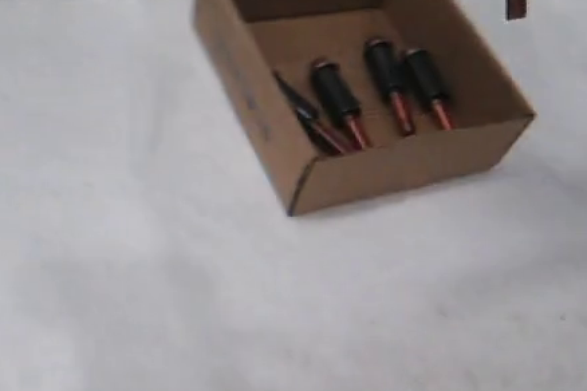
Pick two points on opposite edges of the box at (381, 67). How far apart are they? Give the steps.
Physical size ≈ 15.9 cm
Endpoints: (231, 101), (486, 44)
Size in pixels = √((486 − 231)² + (101 − 44)²) = 261 px
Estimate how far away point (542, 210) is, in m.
0.42
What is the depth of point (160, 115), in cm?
38.3
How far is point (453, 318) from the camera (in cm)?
36.5
